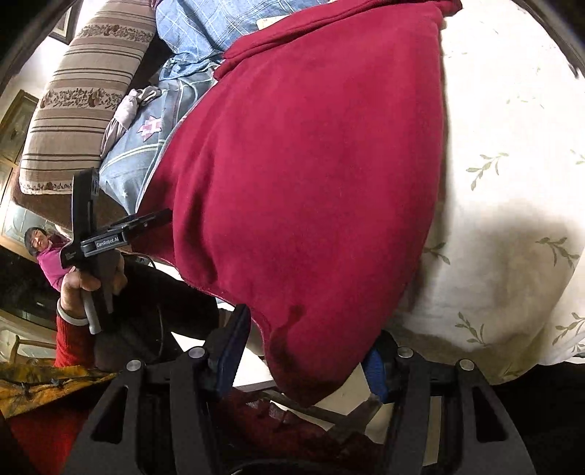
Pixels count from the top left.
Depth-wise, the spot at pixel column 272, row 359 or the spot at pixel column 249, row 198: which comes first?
the spot at pixel column 272, row 359
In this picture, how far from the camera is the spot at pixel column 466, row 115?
0.067 metres
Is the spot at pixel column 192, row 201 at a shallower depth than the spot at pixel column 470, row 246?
no
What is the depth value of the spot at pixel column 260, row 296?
0.142 metres
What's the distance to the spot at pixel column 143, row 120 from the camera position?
0.408 metres
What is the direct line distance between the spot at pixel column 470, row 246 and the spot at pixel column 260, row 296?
0.121 metres
